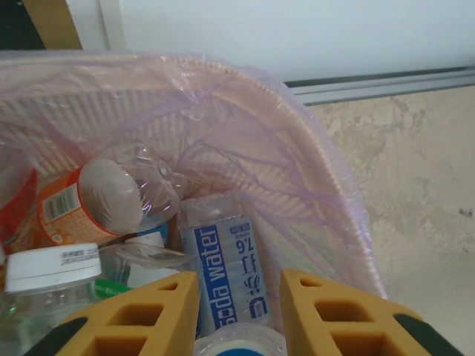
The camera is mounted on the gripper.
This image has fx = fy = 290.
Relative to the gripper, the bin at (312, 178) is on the right.
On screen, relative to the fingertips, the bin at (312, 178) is higher.
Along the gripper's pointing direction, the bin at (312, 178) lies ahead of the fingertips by 6.9 cm.
